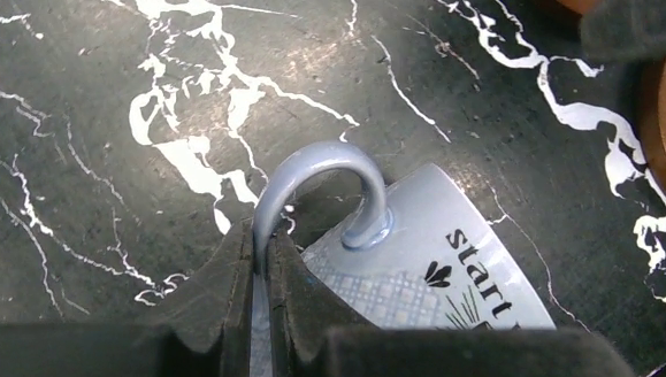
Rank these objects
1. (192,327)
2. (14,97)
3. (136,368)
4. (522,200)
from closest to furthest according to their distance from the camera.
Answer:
(136,368) → (192,327) → (14,97) → (522,200)

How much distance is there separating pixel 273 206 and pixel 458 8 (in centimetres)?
13.3

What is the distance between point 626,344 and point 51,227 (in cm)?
24.1

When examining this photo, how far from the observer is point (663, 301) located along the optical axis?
229mm

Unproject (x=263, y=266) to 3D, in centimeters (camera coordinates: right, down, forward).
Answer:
(-1.9, 2.1, 13.4)

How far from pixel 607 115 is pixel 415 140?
0.09m

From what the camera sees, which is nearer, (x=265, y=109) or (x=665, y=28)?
(x=665, y=28)

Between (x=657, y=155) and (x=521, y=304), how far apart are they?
0.13m

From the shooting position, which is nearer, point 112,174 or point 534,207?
point 112,174

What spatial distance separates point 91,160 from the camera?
18.5 centimetres

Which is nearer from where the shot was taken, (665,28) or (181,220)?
(665,28)

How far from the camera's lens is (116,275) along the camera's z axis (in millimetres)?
186

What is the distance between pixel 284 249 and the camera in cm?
12.2

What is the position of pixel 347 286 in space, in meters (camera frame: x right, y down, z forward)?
(0.004, 0.027, 0.142)

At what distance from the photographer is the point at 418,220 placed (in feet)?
0.47

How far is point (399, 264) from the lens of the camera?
0.459 feet

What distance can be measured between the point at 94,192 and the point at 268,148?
71 mm

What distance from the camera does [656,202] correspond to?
0.23 metres

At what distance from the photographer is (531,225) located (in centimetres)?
21.9

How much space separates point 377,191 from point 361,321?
61mm

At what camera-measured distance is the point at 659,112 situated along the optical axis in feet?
0.72

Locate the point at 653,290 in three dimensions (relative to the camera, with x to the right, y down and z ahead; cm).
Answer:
(13.4, 4.3, 22.8)

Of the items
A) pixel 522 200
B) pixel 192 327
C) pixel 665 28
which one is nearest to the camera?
pixel 192 327
